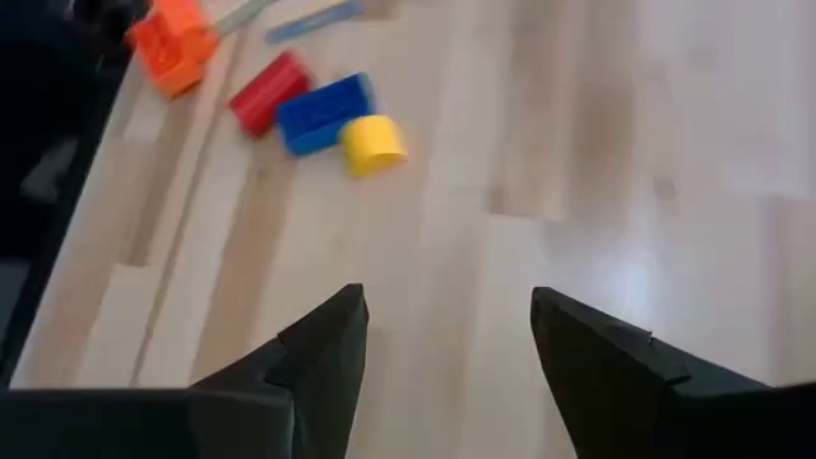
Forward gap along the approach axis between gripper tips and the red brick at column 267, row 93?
203 millimetres
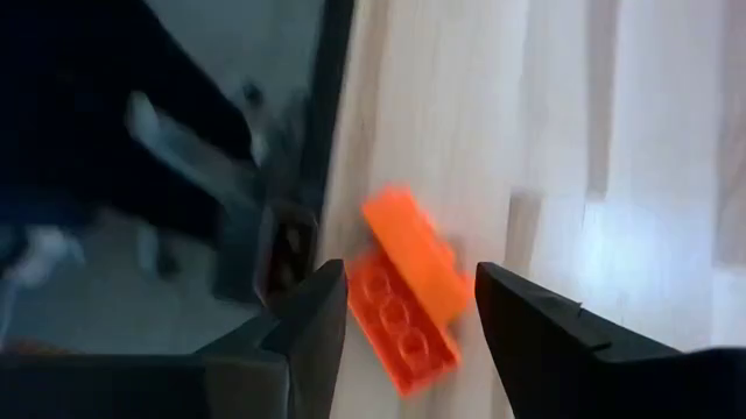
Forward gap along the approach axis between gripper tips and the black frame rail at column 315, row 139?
142 millimetres
